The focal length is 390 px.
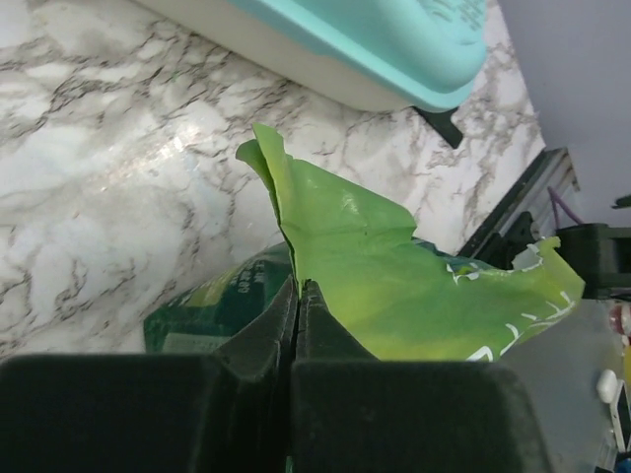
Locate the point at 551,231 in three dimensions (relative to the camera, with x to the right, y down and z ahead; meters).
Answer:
(0.401, -0.017, 0.657)

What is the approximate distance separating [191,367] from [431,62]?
0.30 metres

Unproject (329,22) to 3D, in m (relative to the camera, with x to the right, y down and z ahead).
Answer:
(0.007, -0.138, 0.241)

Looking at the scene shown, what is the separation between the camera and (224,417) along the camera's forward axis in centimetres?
4.4

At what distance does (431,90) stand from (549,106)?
490 mm

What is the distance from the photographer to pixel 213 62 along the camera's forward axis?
0.29m

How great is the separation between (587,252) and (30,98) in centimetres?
53.2

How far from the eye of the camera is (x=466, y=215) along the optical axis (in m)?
0.50

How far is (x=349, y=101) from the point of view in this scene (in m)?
0.35

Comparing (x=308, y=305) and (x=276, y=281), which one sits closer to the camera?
(x=308, y=305)

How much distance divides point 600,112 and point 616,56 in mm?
85

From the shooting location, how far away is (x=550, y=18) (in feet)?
1.98

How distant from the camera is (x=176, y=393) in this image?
0.03 m

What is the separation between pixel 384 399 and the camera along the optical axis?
32 millimetres

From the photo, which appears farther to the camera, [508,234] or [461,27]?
[508,234]

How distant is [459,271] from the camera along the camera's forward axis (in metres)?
0.20

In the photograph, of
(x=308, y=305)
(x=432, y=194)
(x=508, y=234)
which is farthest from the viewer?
(x=508, y=234)
